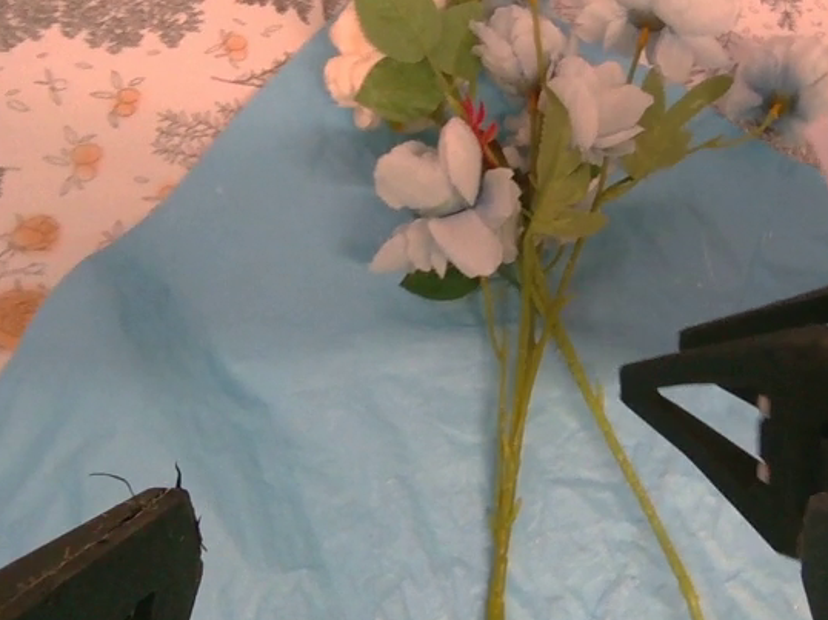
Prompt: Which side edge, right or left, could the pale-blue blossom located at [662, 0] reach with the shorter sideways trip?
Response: right

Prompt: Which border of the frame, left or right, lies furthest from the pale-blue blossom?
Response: left

